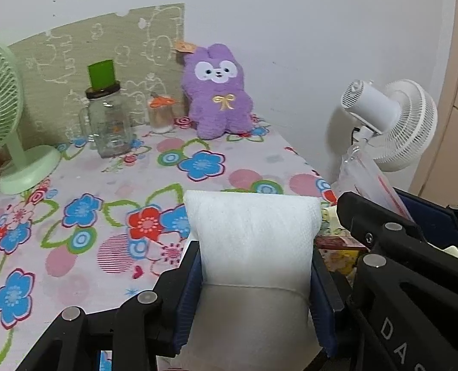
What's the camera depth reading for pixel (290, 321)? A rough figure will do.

The camera sees pixel (290, 321) at a depth of 0.10 m.

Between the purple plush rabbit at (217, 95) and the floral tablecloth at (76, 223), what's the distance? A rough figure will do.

Taking depth into account, the purple plush rabbit at (217, 95) and the floral tablecloth at (76, 223) are 0.36 m apart.

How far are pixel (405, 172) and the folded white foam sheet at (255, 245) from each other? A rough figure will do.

The estimated distance from the folded white foam sheet at (255, 245) to pixel (405, 172) is 1.30 m.

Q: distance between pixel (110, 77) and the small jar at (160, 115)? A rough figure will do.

Pixel (110, 77) and the small jar at (160, 115) are 0.15 m apart.

